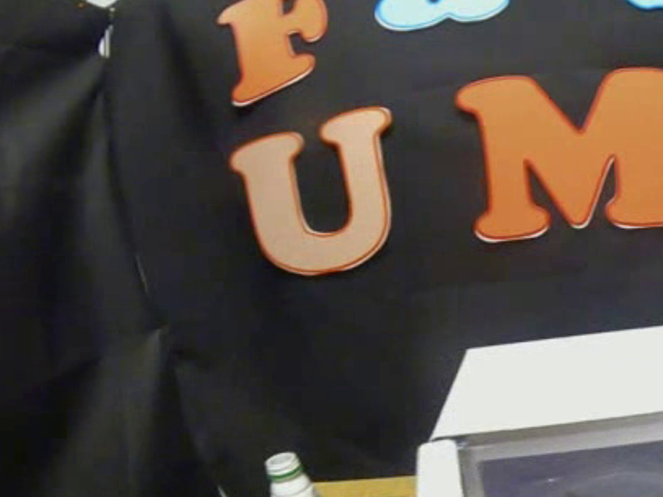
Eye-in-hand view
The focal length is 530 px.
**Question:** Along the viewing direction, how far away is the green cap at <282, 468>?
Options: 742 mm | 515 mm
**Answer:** 515 mm

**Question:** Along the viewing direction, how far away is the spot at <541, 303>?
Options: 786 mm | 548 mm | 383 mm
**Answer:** 786 mm

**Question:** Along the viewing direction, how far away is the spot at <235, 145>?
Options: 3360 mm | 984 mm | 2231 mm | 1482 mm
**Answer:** 984 mm

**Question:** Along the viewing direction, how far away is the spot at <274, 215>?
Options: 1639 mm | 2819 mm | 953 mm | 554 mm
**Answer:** 953 mm

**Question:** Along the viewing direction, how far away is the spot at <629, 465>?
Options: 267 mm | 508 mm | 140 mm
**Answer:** 508 mm

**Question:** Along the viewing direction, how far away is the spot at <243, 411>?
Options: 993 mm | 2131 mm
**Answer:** 993 mm

